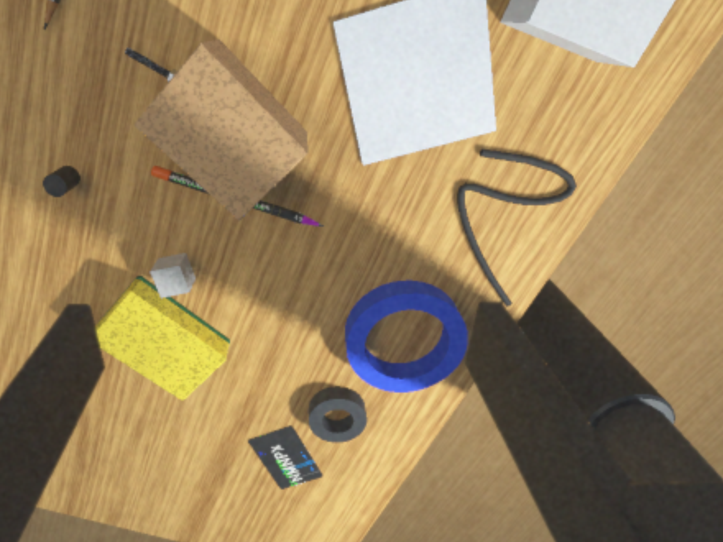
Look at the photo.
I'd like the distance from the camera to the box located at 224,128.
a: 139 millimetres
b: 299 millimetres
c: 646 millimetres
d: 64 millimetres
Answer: b
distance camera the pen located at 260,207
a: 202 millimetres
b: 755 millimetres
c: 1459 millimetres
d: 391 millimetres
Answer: d
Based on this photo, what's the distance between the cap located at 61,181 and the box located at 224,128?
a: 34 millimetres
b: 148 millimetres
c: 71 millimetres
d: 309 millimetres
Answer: b
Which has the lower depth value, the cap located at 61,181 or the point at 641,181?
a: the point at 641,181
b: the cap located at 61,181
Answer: b
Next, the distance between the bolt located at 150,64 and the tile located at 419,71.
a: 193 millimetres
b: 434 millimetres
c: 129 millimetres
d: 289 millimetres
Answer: a
